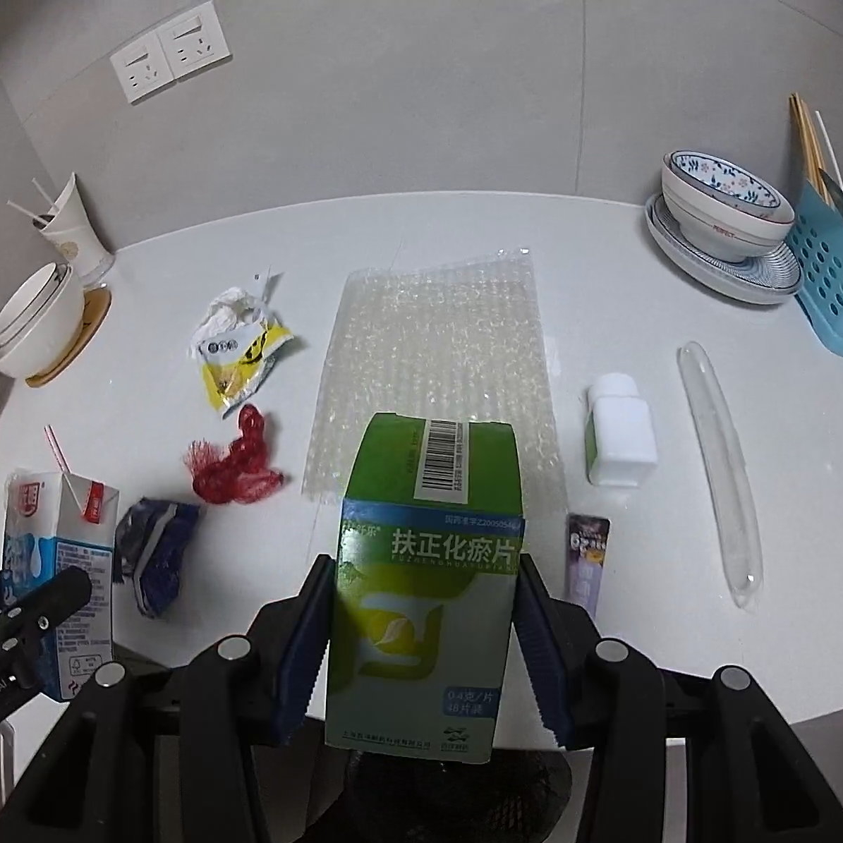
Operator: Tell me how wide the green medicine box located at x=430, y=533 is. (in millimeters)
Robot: 45 mm
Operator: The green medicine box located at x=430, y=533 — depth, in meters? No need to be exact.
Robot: 0.11 m
